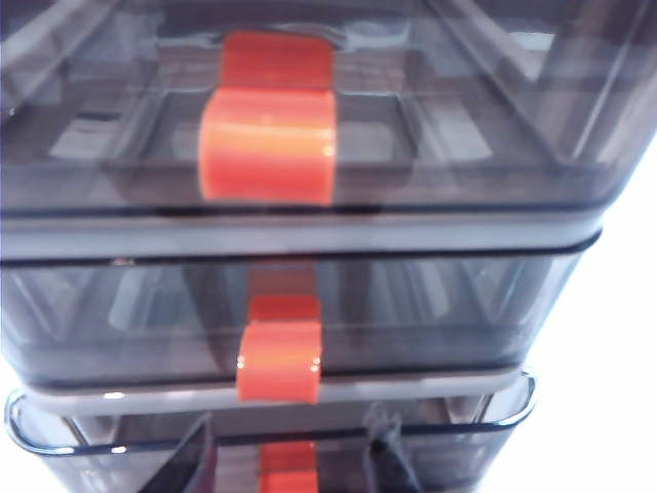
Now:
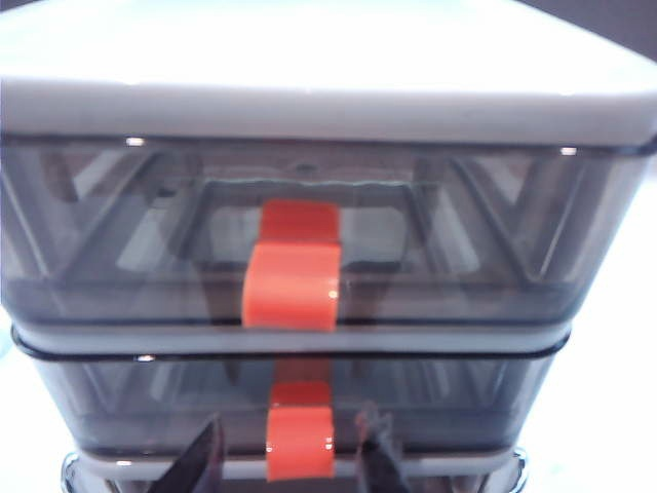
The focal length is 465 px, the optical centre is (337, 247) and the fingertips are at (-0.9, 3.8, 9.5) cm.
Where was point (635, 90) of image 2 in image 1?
out of view
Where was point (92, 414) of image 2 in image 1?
[36, 342]
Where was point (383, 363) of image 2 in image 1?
[380, 266]
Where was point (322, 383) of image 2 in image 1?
[308, 296]
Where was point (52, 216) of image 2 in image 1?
out of view
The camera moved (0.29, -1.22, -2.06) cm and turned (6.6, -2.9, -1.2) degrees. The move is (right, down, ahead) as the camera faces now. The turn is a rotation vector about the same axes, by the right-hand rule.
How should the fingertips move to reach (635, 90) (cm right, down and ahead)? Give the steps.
In image 1: out of view, so can't triangulate
Estimated depth: about 8.6 cm
Right of the camera = (x - centre x) * depth / focal length = (635 - 337) * 8.6 / 465 = 5.5 cm
Down from the camera = (y - centre y) * depth / focal length = (90 - 247) * 8.6 / 465 = -2.9 cm
Offset = (right, down, depth) - fingertips = (5.5, -2.9, 8.6) - (-0.9, 3.8, 9.5) = (6.4, -6.7, -0.9) cm
Would the fingertips close on that exact spot? no
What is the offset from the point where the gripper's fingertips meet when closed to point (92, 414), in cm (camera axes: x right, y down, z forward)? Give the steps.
In image 1: (36, 342)
Lens distortion: small
Without the rotation = (36, 342) rotated by (-6.6, 2.9, 1.2) degrees = (58, 389)
Shift in x = 58 - 92 = -34 px
Pixels from centre = 58 - 337 = -279 px
Depth = (focal length * move right - pixels from centre * move ahead) / shift = (465 * 0.29 - (-279) * (-2.06)) / (-34) = (134.85 - 574.74) / (-34) = -439.89 / (-34) = 12.9 cm
Right of the camera = (x - centre x) * depth / focal length = (92 - 337) * 12.9 / 465 = -6.8 cm
Down from the camera = (y - centre y) * depth / focal length = (414 - 247) * 12.9 / 465 = 4.6 cm
Offset = (right, down, depth) - fingertips = (-6.8, 4.6, 12.9) - (-0.9, 3.8, 9.5) = (-5.9, 0.8, 3.4) cm
Would the fingertips close on that exact spot? no
